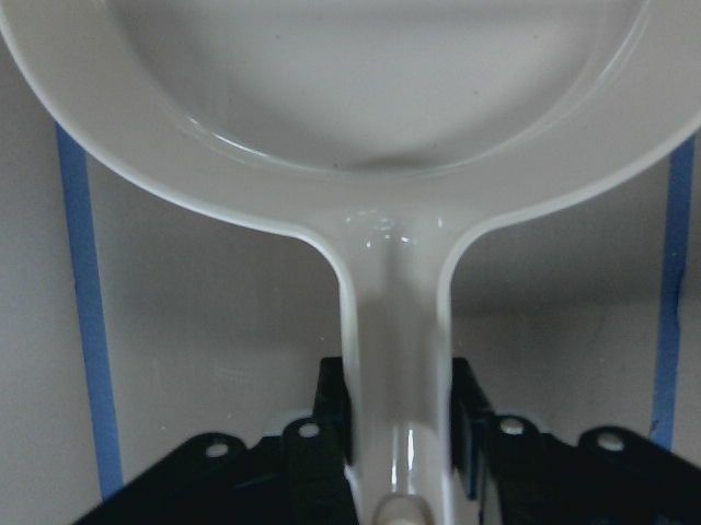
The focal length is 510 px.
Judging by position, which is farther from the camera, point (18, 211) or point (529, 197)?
point (18, 211)

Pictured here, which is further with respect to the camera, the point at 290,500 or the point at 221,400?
the point at 221,400

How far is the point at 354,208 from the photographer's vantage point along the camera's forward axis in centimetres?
15.4

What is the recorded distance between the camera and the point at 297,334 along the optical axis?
0.687ft

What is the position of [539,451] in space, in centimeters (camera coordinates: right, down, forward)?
(3.5, 3.7, 10.0)

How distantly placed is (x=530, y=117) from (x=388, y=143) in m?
0.053

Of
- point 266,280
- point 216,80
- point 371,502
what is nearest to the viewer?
point 371,502

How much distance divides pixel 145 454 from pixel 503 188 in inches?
7.03

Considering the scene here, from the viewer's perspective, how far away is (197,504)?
95 mm

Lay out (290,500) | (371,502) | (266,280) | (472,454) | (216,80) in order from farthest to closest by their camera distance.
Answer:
(266,280), (216,80), (371,502), (472,454), (290,500)

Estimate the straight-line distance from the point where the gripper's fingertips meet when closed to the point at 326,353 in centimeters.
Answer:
5.8

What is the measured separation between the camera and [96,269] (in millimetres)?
201

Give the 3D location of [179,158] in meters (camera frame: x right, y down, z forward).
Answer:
(-0.057, -0.033, 0.162)

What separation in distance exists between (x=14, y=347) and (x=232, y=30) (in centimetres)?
15.1

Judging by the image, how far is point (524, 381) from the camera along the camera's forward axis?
8.57 inches

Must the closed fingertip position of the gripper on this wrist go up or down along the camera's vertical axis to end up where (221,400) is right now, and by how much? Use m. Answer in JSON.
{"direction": "down", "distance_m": 0.019}

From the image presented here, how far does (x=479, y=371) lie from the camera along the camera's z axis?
21.6 centimetres

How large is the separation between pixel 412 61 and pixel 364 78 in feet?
0.060

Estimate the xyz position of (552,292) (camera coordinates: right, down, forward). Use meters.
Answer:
(0.080, 0.013, 0.212)

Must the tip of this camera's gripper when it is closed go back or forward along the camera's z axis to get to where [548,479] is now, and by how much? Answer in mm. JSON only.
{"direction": "back", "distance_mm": 72}

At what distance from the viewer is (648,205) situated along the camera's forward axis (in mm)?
208

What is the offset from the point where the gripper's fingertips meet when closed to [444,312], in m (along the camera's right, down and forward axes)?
(0.012, -0.024, -0.016)

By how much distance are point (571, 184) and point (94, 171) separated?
169mm

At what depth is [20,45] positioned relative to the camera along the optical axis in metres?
0.137

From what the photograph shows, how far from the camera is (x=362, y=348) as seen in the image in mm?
147

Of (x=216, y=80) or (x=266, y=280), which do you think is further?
(x=266, y=280)

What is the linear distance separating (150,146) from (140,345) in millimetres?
89
